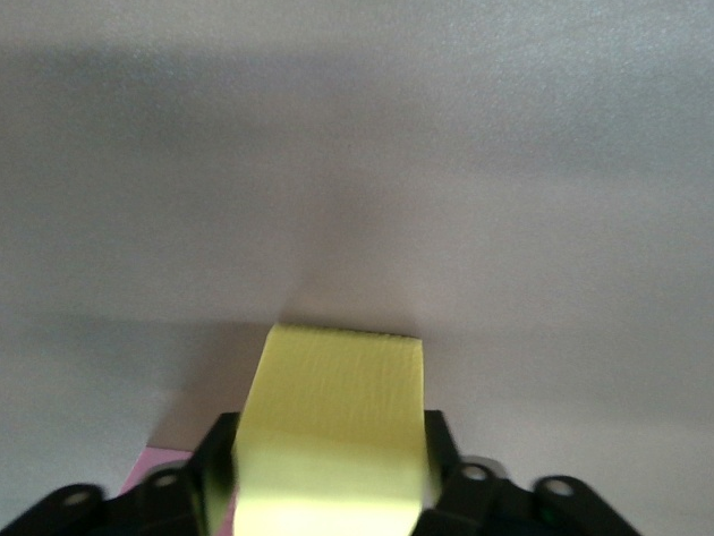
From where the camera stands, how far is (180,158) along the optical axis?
0.505 ft

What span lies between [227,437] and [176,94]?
4.45 inches

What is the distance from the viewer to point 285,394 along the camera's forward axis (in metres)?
0.15

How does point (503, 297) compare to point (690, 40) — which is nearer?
point (690, 40)

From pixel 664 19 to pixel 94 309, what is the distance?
227mm

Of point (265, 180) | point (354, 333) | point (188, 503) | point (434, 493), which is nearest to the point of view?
point (188, 503)

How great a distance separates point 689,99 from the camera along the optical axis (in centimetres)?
13.7

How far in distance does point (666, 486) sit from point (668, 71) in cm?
18.8

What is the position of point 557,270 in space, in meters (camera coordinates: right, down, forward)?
(0.075, 0.001, 0.164)

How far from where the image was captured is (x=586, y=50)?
0.437 feet

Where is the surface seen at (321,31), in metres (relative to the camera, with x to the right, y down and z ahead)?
(-0.011, -0.073, 0.135)

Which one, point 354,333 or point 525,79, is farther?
point 354,333

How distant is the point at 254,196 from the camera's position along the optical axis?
15.8cm

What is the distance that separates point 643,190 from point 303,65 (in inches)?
4.83

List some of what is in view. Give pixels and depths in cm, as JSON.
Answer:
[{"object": "yellow block", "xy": [336, 393], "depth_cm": 15.0}]

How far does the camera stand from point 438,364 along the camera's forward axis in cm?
18.5

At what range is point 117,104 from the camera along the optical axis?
5.81 inches

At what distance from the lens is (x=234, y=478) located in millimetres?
140
